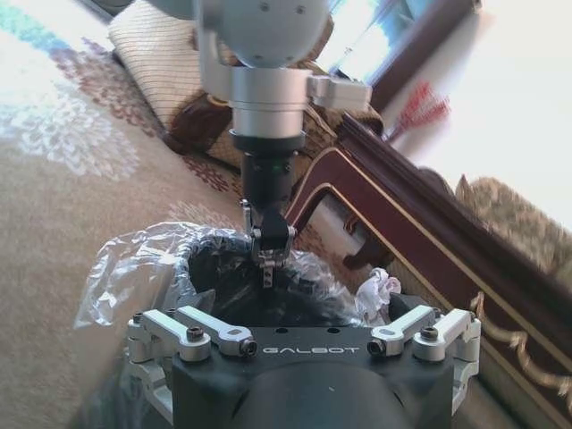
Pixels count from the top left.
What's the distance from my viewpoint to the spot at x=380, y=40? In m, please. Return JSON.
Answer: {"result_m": 3.09}
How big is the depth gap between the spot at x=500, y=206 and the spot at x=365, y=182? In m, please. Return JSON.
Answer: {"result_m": 1.31}
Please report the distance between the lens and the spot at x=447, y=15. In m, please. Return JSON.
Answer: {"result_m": 2.86}
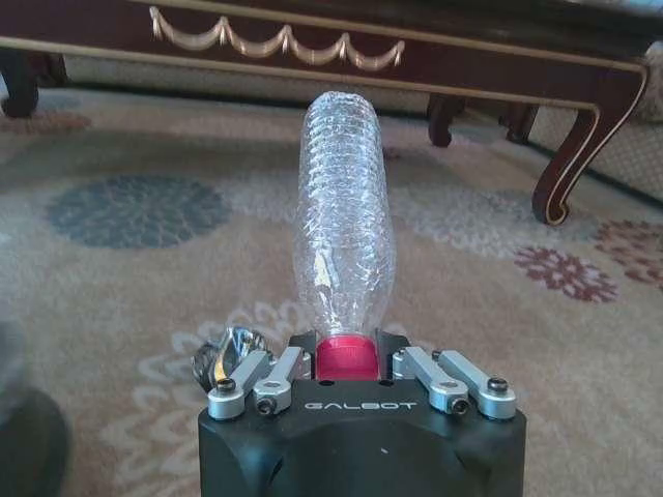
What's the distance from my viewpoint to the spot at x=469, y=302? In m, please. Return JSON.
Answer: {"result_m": 0.73}
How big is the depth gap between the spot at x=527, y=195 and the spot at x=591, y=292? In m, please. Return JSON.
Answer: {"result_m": 0.47}
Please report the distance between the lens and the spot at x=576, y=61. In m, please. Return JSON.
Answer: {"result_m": 0.86}
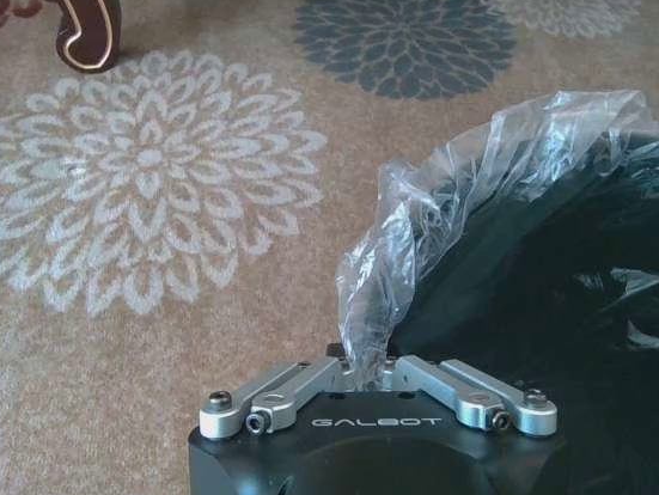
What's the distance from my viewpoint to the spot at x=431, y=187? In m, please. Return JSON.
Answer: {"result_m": 0.18}
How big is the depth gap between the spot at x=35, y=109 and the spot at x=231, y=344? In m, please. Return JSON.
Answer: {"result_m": 0.17}
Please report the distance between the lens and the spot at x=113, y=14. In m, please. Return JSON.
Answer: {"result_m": 0.64}
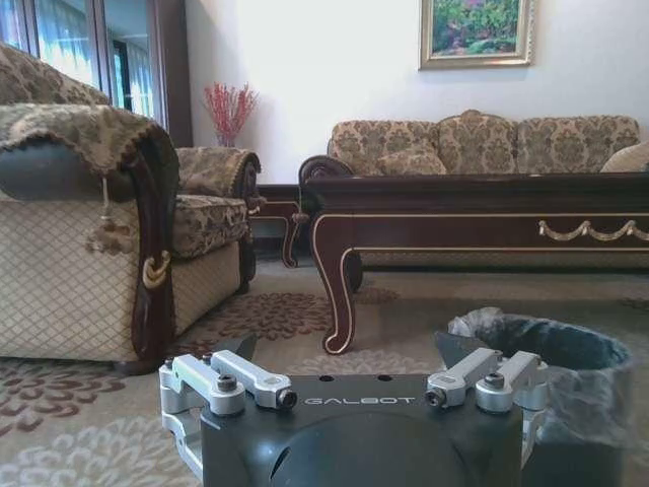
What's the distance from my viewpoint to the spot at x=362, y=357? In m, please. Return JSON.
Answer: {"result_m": 1.13}
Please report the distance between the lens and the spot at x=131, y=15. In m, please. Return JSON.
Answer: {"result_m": 2.72}
